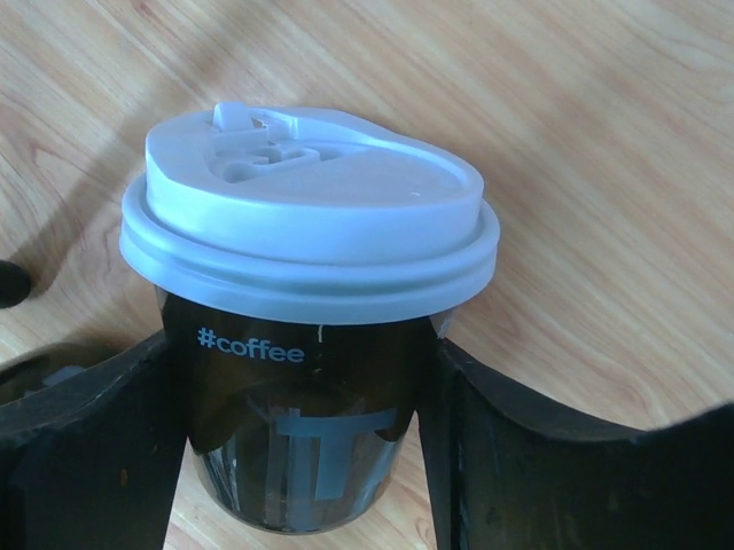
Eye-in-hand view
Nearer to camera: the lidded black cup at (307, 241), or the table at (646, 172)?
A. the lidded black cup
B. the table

A

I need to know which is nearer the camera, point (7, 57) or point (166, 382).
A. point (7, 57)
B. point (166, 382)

B

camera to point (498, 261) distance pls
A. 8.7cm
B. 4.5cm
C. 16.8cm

C

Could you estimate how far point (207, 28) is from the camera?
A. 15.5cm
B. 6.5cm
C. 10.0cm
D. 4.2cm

A

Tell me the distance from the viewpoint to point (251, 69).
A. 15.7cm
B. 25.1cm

A

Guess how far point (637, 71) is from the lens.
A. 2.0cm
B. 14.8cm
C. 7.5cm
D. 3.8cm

B

